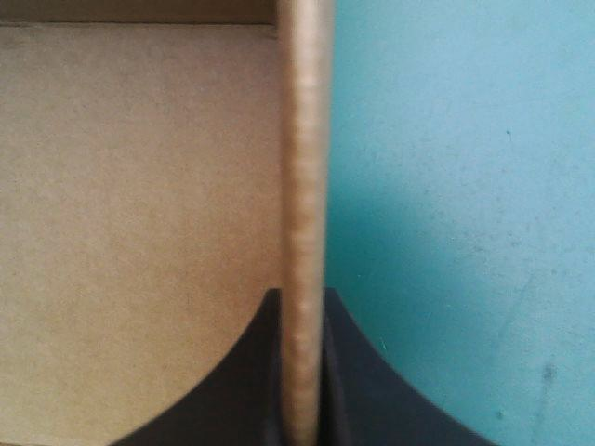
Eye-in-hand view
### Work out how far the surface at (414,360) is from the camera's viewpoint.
~0.297 m.

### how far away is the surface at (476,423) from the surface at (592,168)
~0.169 m.

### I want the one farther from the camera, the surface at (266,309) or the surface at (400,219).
The surface at (400,219).

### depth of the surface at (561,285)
~0.277 m.

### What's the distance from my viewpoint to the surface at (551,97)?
~0.290 m.

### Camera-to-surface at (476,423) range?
~0.282 m.

